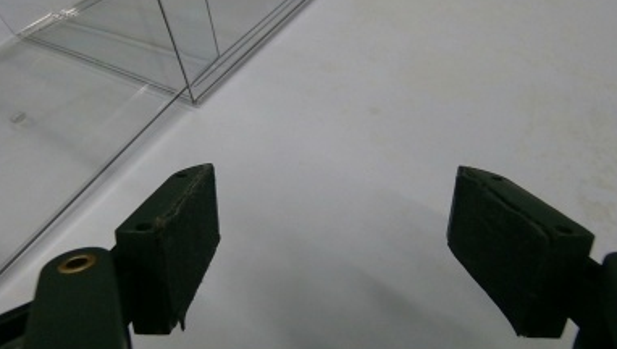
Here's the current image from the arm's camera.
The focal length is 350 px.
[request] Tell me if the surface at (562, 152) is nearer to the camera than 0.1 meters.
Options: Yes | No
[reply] No
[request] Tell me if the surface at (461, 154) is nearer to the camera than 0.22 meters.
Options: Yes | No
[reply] Yes
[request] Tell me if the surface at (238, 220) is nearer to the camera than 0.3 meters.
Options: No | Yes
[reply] Yes
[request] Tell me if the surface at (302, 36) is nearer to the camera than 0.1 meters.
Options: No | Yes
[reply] No
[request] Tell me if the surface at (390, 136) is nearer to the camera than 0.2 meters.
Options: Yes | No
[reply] Yes
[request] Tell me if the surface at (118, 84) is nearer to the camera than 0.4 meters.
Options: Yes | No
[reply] Yes
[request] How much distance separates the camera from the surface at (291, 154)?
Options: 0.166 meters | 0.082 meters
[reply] 0.166 meters
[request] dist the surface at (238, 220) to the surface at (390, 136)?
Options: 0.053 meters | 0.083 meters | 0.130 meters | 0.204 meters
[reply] 0.083 meters
